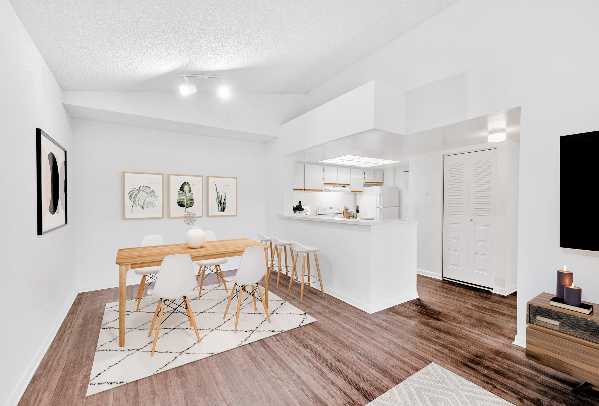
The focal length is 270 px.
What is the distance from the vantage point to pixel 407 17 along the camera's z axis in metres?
3.15

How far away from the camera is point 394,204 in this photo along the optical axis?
666cm

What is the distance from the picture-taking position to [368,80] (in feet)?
13.3

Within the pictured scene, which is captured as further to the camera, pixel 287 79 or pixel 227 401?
pixel 287 79

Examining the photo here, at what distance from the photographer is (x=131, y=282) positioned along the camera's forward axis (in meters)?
4.45

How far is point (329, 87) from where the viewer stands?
15.7 feet

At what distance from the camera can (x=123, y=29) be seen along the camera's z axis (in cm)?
231

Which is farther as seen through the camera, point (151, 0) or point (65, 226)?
point (65, 226)

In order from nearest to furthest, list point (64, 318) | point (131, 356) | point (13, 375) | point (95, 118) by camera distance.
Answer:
point (13, 375), point (131, 356), point (64, 318), point (95, 118)

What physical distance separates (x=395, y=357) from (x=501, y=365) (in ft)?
2.77

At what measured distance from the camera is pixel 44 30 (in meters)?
2.21

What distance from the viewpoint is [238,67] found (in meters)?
3.56

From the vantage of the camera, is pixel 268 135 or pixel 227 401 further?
pixel 268 135

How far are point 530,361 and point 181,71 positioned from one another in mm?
4715

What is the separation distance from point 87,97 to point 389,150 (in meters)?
4.48

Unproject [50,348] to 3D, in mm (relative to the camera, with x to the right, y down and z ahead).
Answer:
(-2303, 1342, 2516)

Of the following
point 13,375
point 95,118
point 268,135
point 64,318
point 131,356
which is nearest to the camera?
point 13,375

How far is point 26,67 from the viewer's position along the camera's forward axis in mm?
2191

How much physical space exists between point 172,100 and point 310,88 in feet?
8.00

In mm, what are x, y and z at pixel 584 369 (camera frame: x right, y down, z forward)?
(1926, 1126, 1841)

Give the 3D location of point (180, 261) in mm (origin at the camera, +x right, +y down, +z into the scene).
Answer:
(-1104, 539, 2529)

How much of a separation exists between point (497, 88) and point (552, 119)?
0.57m

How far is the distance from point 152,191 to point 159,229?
66 cm
